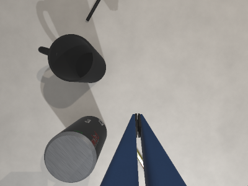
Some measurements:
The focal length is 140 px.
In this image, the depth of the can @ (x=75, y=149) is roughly 20cm.
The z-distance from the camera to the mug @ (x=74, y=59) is 28cm.
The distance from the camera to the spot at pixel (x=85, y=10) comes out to 29cm.
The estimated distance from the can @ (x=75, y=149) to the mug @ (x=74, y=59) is 17cm.
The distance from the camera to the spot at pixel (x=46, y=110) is 31cm.
